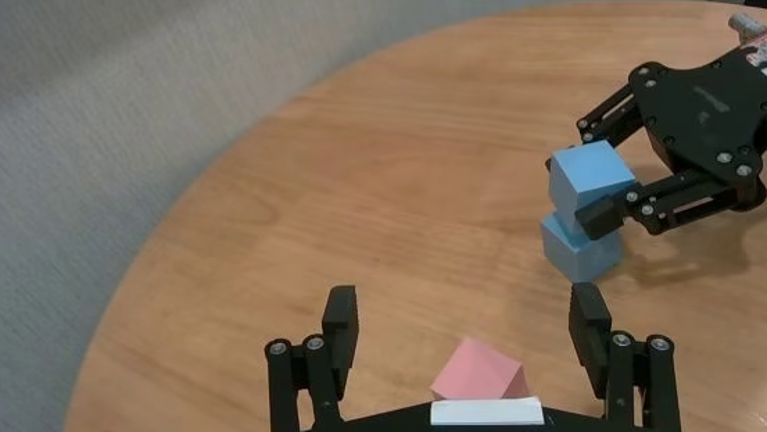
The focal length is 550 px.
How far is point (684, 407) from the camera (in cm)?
23.8
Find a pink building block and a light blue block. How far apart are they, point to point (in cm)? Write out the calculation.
Pink building block: pixel (477, 374), depth ≈ 23.9 cm
Light blue block: pixel (581, 257), depth ≈ 28.2 cm
Offset in the image plane ≈ 7.2 cm
Depth offset = 28.2 - 23.9 = 4.3 cm
Total distance = √(offset in the image plane² + depth offset²) = √(7.2² + 4.3²) = 8.4 cm
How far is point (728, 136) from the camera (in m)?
0.240
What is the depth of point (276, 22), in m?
0.497
